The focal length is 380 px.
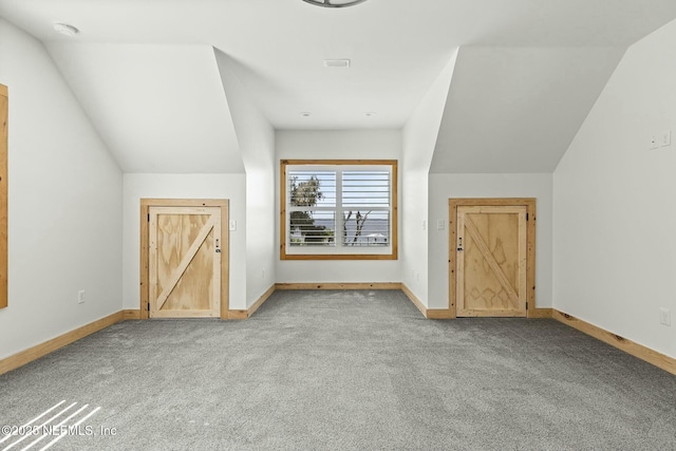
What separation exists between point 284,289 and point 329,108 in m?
3.03

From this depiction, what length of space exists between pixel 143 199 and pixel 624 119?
519cm

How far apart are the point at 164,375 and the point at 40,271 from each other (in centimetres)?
151

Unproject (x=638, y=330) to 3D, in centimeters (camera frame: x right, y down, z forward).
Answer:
(261, 91, 328)

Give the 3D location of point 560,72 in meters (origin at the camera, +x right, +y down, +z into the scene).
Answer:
(2.11, -1.46, 3.59)

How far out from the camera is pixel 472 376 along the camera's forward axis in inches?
113

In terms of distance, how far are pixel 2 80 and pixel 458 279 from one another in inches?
188

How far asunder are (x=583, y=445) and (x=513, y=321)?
8.64 ft

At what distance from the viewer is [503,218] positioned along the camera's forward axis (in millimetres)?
4707

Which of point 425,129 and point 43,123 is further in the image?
point 425,129

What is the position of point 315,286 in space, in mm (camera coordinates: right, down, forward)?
(-382, 1031, 6359)

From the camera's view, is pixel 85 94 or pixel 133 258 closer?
pixel 85 94

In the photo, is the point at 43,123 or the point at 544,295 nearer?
the point at 43,123

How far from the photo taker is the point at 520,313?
467cm

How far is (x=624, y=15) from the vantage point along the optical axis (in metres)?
2.84

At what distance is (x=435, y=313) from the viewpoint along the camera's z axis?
460 centimetres

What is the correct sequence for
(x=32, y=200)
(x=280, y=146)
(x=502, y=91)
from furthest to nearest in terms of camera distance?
(x=280, y=146), (x=502, y=91), (x=32, y=200)

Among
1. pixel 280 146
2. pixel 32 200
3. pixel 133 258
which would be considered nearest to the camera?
pixel 32 200

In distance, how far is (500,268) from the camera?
4.68 m

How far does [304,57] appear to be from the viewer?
3.54 metres

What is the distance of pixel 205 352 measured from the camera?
11.2ft

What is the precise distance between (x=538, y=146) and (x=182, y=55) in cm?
386

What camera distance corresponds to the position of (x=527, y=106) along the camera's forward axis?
391 centimetres
